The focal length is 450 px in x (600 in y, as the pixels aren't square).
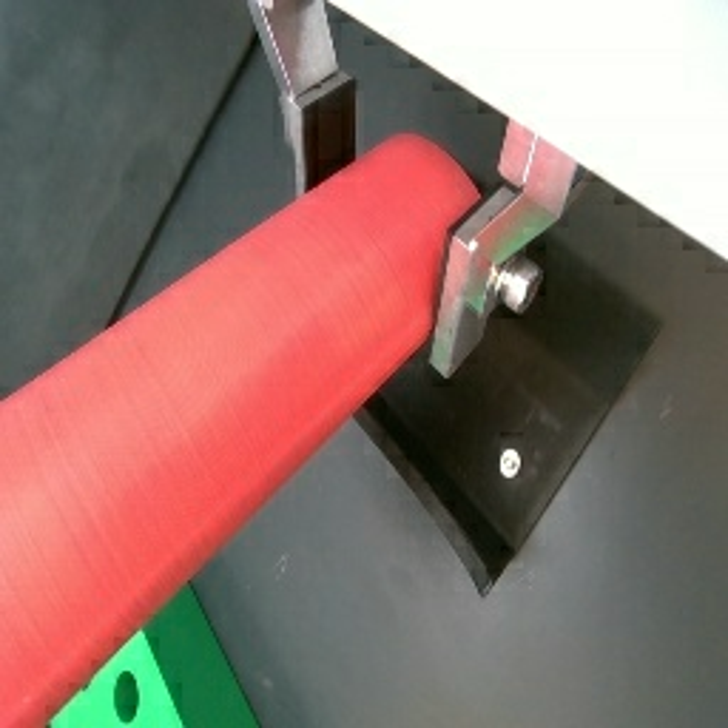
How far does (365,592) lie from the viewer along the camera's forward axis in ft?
0.856

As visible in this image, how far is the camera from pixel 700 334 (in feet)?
0.674

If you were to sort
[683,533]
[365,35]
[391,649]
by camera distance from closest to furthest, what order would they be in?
[683,533]
[391,649]
[365,35]

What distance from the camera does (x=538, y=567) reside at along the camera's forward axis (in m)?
0.223

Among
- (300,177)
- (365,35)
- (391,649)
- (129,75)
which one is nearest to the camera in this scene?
(300,177)

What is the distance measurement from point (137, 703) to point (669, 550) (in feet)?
1.022

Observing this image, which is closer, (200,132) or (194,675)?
(194,675)

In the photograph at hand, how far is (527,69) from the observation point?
0.067m

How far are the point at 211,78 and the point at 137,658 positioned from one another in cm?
31.8

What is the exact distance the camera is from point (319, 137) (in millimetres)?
153

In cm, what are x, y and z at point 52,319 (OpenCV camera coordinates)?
(-25.8, -3.0, 37.6)

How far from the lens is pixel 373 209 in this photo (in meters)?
0.136

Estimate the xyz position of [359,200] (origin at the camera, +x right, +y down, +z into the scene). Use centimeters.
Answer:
(0.1, -3.9, 13.7)

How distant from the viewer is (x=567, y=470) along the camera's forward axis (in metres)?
0.217

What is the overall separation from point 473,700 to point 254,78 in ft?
1.173

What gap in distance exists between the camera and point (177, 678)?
263 millimetres

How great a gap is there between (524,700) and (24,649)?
0.707 feet

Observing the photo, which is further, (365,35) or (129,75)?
(129,75)

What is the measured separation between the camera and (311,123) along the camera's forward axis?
0.147 meters

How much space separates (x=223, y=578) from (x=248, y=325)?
0.774 ft

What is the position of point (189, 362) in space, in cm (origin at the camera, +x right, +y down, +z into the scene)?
(-4.0, -0.1, 10.7)

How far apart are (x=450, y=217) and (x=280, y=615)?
0.735 ft

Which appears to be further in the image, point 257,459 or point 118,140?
point 118,140
